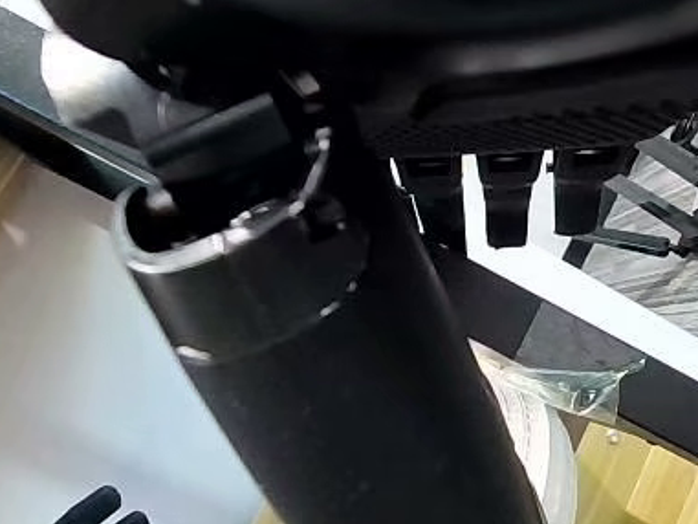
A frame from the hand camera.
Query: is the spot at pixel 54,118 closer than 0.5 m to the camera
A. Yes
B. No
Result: A
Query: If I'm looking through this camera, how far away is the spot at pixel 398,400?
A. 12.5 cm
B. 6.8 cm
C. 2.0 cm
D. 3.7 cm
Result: B
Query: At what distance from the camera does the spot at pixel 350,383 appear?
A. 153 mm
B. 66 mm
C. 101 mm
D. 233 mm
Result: B
